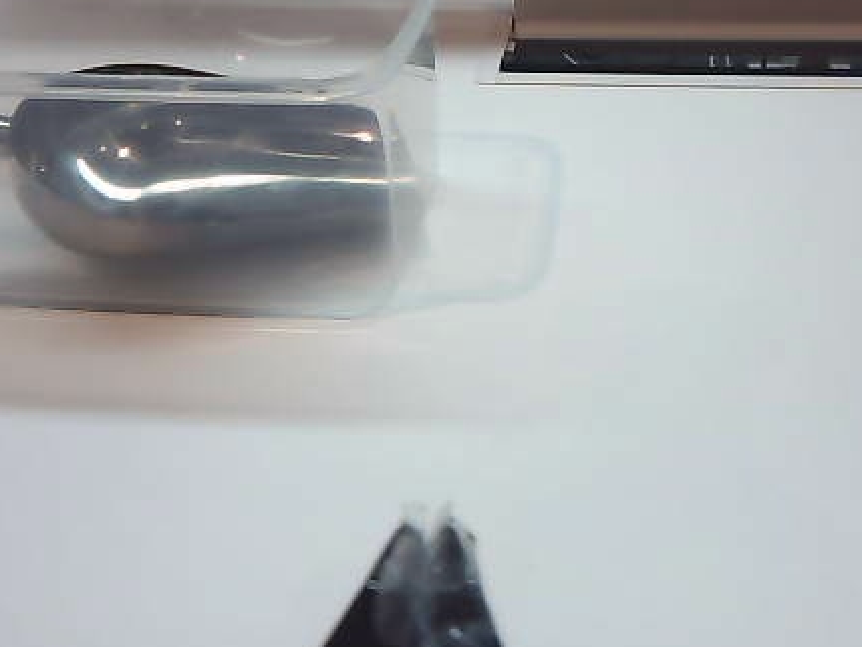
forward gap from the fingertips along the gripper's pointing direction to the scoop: 9 inches
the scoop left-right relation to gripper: left
